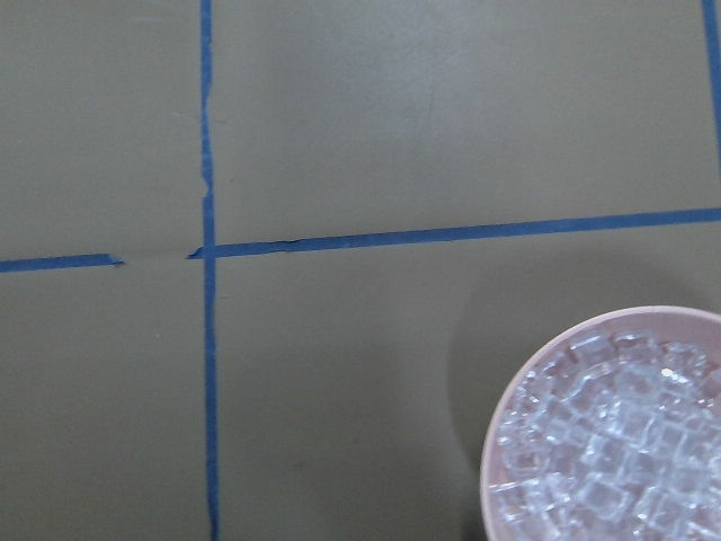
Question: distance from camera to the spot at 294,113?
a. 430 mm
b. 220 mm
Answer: a.

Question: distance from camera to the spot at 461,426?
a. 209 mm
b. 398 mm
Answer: b.

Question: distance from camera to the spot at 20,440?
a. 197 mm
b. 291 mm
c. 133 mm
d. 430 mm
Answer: d.

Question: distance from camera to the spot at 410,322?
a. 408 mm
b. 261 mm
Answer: a.

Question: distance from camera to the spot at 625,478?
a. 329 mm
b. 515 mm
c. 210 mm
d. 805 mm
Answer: a.

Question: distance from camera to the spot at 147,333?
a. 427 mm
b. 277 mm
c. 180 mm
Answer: a.

